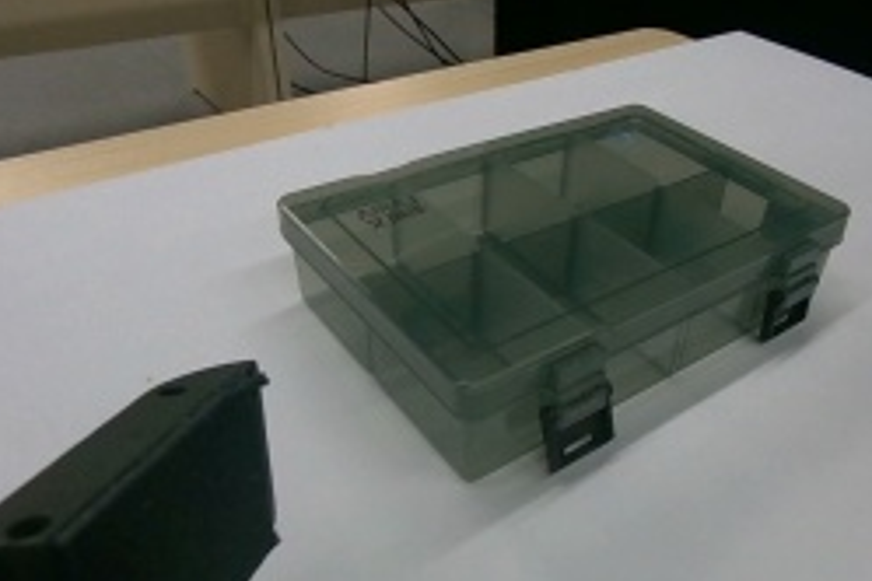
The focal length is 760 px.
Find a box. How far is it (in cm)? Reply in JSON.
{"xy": [565, 278], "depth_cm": 32.1}
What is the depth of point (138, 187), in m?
0.38
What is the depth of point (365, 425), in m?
0.27
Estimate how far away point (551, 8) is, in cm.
144.9
